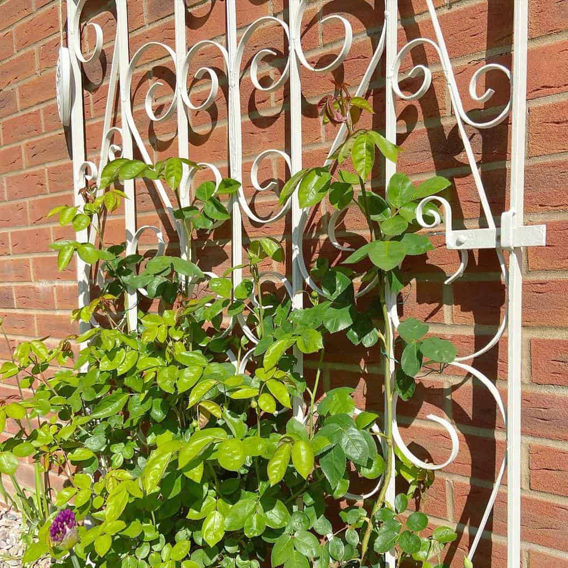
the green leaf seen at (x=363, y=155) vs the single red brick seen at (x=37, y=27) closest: green leaf
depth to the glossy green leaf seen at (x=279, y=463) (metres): 1.2
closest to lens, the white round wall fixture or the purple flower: purple flower
